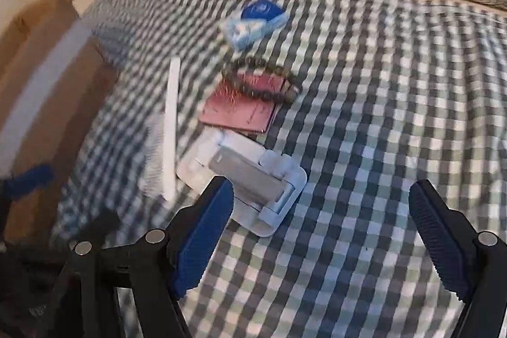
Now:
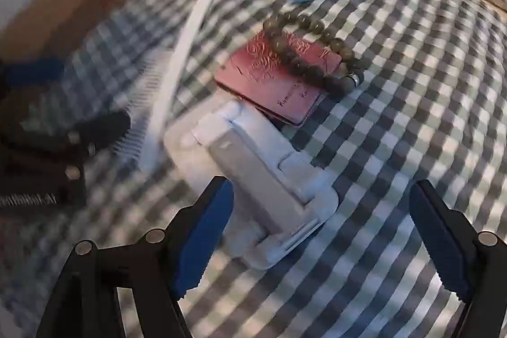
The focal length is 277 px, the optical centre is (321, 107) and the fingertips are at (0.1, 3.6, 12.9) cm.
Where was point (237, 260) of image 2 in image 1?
[250, 235]
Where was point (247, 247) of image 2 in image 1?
[253, 222]
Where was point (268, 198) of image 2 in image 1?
[257, 185]
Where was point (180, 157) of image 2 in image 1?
[191, 178]
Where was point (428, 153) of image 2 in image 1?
[362, 121]
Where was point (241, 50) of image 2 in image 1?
[212, 96]
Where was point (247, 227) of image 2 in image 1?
[248, 208]
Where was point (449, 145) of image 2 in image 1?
[377, 110]
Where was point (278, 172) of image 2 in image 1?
[259, 166]
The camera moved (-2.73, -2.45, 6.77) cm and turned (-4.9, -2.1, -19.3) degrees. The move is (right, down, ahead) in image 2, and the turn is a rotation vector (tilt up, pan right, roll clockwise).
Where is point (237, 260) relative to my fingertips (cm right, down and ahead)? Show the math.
In image 1: (250, 235)
Lens distortion: too large to triangulate
Depth ≈ 12.9 cm
Right of the camera ≈ -4.6 cm
Down from the camera ≈ 8.4 cm
Offset = (right, down, depth) − fingertips = (-4.6, 8.4, 12.9) − (0.1, 3.6, 12.9) = (-4.7, 4.8, 0.0) cm
Would the fingertips close on that exact spot? no
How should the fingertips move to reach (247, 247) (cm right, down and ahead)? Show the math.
In image 1: (253, 222)
Lens distortion: too large to triangulate
Depth ≈ 12.5 cm
Right of the camera ≈ -3.8 cm
Down from the camera ≈ 7.2 cm
Offset = (right, down, depth) − fingertips = (-3.8, 7.2, 12.5) − (0.1, 3.6, 12.9) = (-3.9, 3.6, -0.4) cm
Would the fingertips close on that exact spot? no
